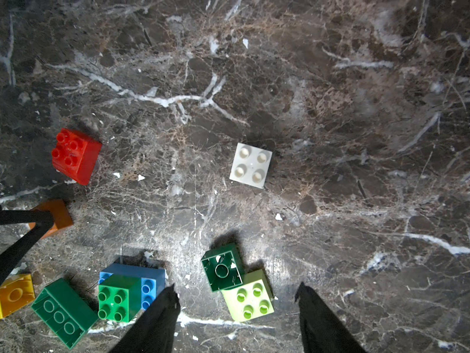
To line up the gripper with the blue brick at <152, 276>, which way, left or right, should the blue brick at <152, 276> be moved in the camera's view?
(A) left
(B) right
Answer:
(B) right
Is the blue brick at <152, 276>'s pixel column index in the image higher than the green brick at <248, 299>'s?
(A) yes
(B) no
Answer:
(B) no
